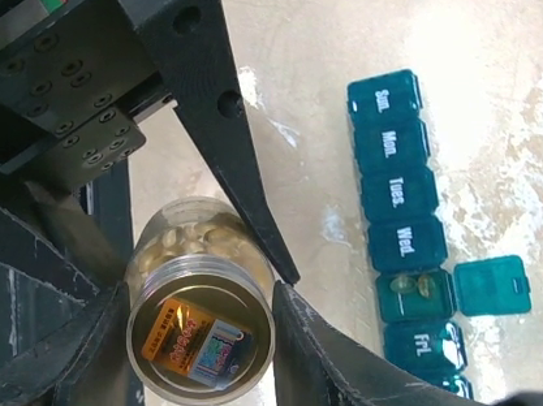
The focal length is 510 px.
Input: Give your best guess for how wide the lid located at (491, 286) is. Use cm.
Output: 3.7
